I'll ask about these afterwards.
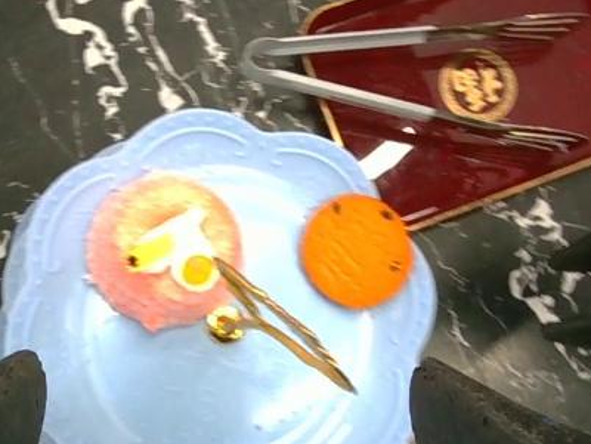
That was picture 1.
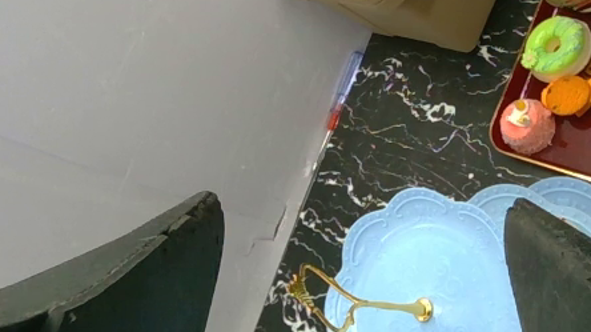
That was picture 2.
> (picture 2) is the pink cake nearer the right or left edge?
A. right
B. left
A
